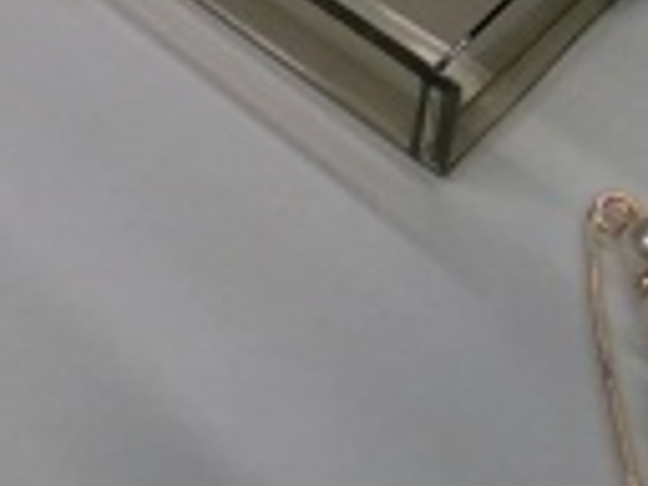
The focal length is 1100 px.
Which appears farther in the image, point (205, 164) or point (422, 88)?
point (205, 164)

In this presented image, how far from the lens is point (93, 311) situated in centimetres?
20.6

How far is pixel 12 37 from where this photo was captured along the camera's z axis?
0.23 metres

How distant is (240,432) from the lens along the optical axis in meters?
0.20

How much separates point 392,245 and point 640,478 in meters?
0.06

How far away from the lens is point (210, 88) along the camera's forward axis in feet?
0.76

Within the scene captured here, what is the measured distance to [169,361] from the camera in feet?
0.66

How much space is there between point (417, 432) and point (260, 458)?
1.07 inches

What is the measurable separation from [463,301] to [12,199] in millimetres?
89

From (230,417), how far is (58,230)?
0.169 feet

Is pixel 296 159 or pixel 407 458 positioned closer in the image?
pixel 407 458

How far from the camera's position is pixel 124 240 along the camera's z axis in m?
0.21

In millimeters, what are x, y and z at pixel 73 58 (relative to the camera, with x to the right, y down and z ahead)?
(-54, -40, 233)

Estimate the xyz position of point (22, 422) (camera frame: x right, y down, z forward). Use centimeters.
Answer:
(-5.5, 3.3, 19.5)

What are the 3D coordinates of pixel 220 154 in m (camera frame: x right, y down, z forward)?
(-0.021, -0.018, 0.223)

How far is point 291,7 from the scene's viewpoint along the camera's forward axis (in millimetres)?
212

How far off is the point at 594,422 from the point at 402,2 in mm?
96

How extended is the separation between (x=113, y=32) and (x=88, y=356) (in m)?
0.08

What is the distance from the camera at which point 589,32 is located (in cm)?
24.1

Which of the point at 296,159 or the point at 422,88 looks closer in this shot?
the point at 422,88

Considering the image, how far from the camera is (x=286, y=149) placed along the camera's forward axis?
0.22m
